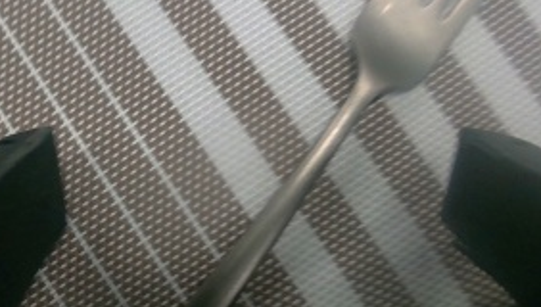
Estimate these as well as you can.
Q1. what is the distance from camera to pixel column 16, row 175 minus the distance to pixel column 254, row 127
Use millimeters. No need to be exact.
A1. -39

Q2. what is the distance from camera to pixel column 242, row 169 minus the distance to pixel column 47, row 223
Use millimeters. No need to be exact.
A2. 29

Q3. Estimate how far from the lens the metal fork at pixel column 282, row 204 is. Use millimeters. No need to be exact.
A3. 102

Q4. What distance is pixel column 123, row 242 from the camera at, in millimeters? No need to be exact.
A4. 99

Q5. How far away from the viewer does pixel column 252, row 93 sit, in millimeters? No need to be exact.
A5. 108

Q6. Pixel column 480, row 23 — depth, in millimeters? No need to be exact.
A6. 118

